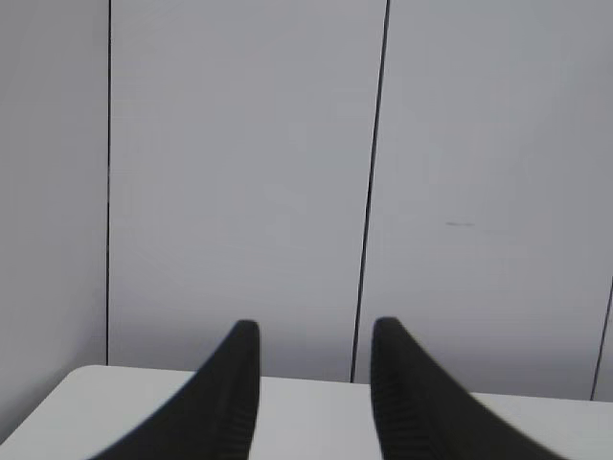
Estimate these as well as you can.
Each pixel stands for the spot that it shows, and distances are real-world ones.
Q1. I'd like to know the distance between the point at (346, 245) and the point at (586, 264).
A1. 368mm

Q2. Estimate the distance from the camera to the point at (598, 251).
A2. 724mm

Q3. What distance is there between the point at (414, 144) and the point at (499, 71)?
A3. 156mm

Q4. i need the depth for the point at (269, 331)
A4. 779mm

Q5. Would you say the point at (346, 245) sits under 600mm away from the camera?
A5. no

